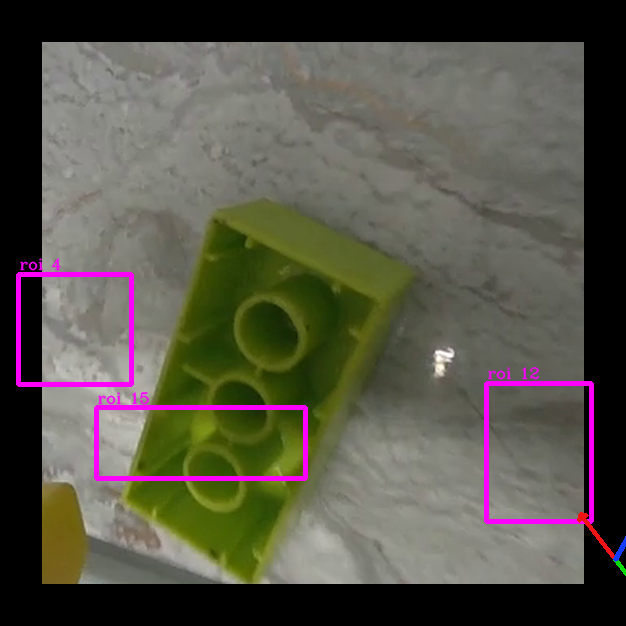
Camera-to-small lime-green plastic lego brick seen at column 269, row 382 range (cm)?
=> about 10.9 centimeters
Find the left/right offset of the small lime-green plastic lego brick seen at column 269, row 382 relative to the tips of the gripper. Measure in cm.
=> left by 1.1 centimeters
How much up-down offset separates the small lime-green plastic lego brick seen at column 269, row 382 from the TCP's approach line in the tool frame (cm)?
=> up by 0.8 centimeters
